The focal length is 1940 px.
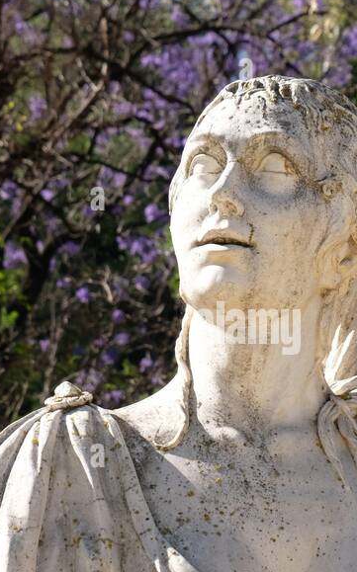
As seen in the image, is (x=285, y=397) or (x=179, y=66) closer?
(x=285, y=397)

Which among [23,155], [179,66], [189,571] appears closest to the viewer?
[189,571]

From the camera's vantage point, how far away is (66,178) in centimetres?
1167

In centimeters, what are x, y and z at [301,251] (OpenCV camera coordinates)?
(31, -9, 486)

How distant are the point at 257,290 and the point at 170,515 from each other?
0.60 m

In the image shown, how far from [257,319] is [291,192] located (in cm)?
33

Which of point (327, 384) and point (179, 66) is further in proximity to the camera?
point (179, 66)

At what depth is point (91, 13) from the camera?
1185 centimetres

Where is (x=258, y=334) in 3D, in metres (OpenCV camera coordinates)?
(0.20, 0.12, 4.88)

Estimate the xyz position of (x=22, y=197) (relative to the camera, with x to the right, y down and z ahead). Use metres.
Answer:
(-0.94, -0.54, 11.80)

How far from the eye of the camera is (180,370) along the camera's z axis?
16.5 ft

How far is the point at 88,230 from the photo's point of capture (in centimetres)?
1144

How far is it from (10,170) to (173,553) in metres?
6.53

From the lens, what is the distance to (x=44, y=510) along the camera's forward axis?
458 centimetres

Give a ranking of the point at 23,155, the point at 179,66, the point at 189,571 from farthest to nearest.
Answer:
the point at 179,66, the point at 23,155, the point at 189,571

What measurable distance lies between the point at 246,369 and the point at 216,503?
36 cm

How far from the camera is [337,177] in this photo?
4952 millimetres

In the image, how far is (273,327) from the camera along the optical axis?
16.0 ft

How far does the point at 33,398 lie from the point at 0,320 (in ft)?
4.47

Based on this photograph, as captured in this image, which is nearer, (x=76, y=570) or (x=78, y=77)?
(x=76, y=570)

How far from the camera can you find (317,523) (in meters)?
4.77

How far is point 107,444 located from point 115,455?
1.4 inches

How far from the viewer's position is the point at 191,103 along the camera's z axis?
11.8m
